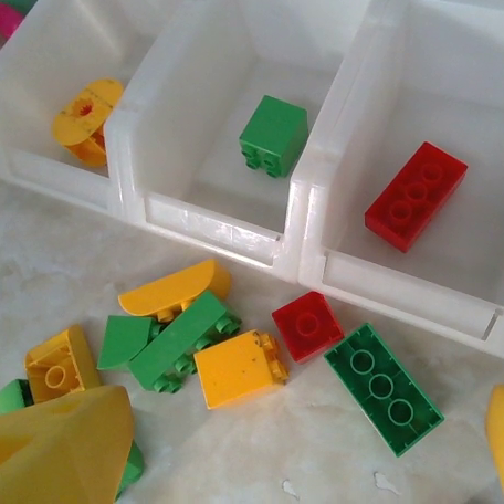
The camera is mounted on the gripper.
<question>If tape were laid horizontally from the left edge of the picture, which would it reach using less tape, the long red brick at 415,195 or the small red brick at 307,324?</question>
<answer>the small red brick</answer>
<question>Suppose the small red brick at 307,324 leans over sideways onto the long red brick at 415,195. Which side of the small red brick at 307,324 should be propped, left or right, camera's view?</question>
<answer>right</answer>
